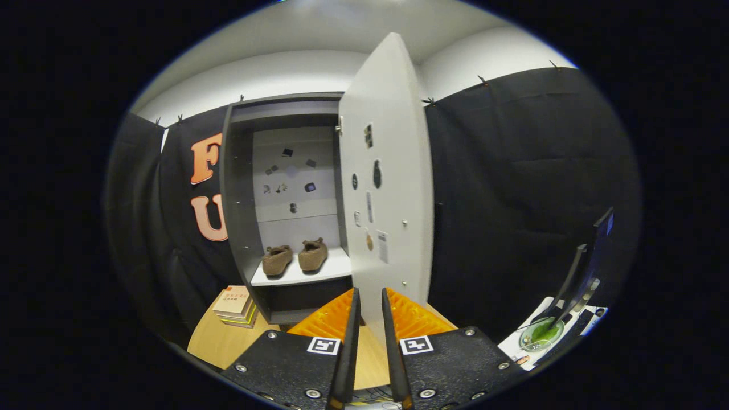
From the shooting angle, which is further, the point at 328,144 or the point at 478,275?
the point at 478,275

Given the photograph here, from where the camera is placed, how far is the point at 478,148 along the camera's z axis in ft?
3.058

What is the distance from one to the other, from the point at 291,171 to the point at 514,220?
45.86 inches

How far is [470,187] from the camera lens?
1039mm

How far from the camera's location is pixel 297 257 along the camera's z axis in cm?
68.6

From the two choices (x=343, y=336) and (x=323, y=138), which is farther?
(x=323, y=138)

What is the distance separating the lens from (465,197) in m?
1.079

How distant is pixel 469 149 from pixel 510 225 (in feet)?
1.903

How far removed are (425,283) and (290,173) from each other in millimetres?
730

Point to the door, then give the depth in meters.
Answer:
(387, 188), 0.246 meters

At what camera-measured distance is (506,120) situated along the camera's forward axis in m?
0.712

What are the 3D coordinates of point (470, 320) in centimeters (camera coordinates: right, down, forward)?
(75.6, 93.3, 102.9)

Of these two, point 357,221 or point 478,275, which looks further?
point 478,275

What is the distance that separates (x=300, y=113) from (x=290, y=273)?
0.567 m

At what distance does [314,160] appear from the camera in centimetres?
76.3

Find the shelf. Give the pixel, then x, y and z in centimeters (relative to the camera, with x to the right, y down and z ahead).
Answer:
(336, 269), at (-10.9, 21.0, 57.2)

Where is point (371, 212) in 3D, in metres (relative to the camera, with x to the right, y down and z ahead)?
(0.002, 0.000, 0.316)

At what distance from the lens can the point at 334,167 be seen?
2.568ft

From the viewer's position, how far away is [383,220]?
0.269 m
